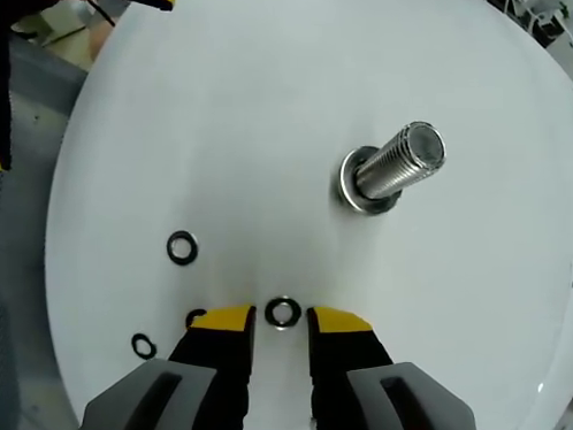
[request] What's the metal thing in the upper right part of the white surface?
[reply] a threaded bolt
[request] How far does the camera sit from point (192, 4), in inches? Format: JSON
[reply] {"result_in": 5.8}
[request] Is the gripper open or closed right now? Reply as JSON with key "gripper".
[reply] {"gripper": "open"}
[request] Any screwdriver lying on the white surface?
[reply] no
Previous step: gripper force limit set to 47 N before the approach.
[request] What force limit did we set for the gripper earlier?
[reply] 47 N
